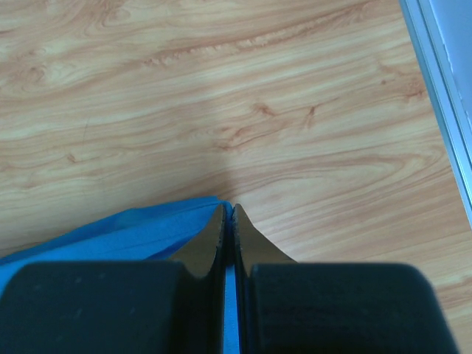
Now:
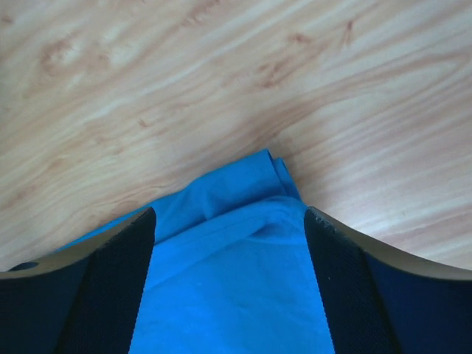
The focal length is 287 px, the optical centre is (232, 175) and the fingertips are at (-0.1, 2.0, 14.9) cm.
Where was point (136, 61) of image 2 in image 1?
[79, 86]
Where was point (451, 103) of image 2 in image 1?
[388, 201]
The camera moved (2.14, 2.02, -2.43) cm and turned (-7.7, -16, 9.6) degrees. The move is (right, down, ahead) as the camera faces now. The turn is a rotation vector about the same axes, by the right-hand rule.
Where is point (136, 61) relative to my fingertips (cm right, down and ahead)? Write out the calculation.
Same point in image 1: (79, 86)
Lens distortion: small
Without the rotation = (79, 86) rotated by (7.7, 16, -9.6) degrees = (152, 73)
Shift in x = 152 - 136 = 16 px
Pixels from centre = 152 - 232 = -80 px
Depth = (focal length * move right - pixels from centre * move ahead) / shift = (287 * 2.14 - (-80) * (-2.43)) / 16 = (614.18 - 194.4) / 16 = 419.78 / 16 = 26.2 cm
Right of the camera ≈ -8.9 cm
Down from the camera ≈ -10.5 cm
Offset = (right, down, depth) - fingertips = (-8.9, -10.5, 26.2) - (-0.1, 2.0, 14.9) = (-8.8, -12.5, 11.3) cm
Between the fingers? no
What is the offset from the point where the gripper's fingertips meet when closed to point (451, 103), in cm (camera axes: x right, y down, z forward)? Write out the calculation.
Same point in image 1: (388, 201)
Lens distortion: small
Without the rotation = (388, 201) rotated by (7.7, 16, -9.6) degrees = (514, 123)
Shift in x = 514 - 451 = 63 px
Pixels from centre = 514 - 232 = 282 px
Depth = (focal length * move right - pixels from centre * move ahead) / shift = (287 * 2.14 - 282 * (-2.43)) / 63 = (614.18 - (-685.26)) / 63 = 1299.44 / 63 = 20.6 cm
Right of the camera ≈ 16.0 cm
Down from the camera ≈ -5.3 cm
Offset = (right, down, depth) - fingertips = (16.0, -5.3, 20.6) - (-0.1, 2.0, 14.9) = (16.1, -7.3, 5.7) cm
Between the fingers? no
